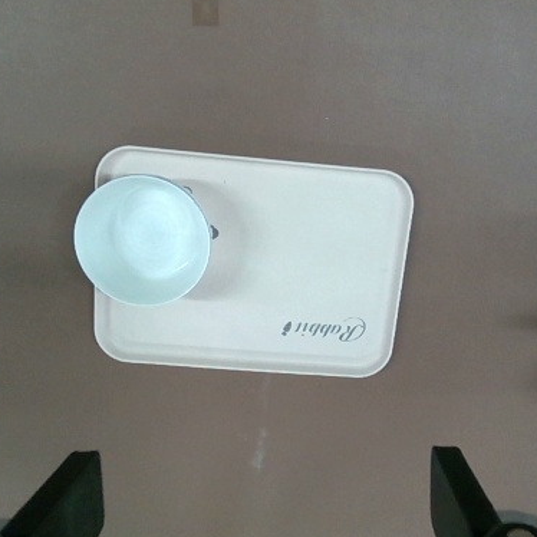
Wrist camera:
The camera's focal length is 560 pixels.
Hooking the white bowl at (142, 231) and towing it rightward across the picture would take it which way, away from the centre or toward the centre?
Toward the centre.
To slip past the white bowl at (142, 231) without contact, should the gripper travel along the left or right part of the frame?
Right.
